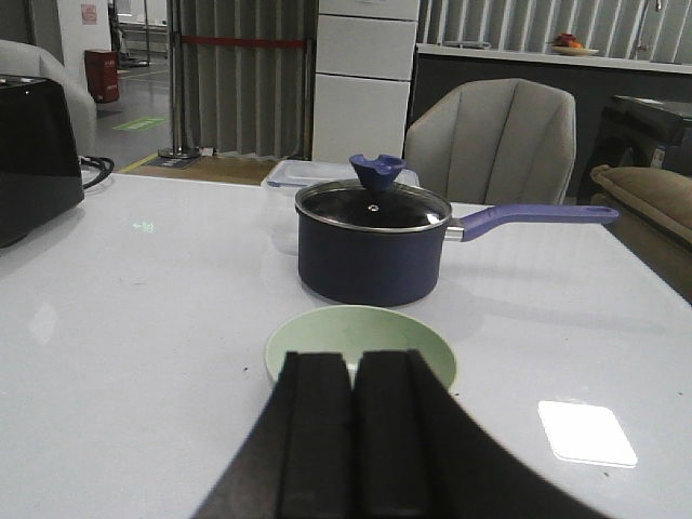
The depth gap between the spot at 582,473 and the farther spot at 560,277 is 30.4 cm.
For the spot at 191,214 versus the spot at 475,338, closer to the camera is the spot at 475,338.
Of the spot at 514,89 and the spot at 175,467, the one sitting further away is the spot at 514,89.
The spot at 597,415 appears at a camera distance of 41.9 cm.
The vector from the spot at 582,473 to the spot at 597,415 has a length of 7.1 cm.
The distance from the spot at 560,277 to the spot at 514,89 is 107.6 cm.
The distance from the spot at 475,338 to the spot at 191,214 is 46.1 cm.
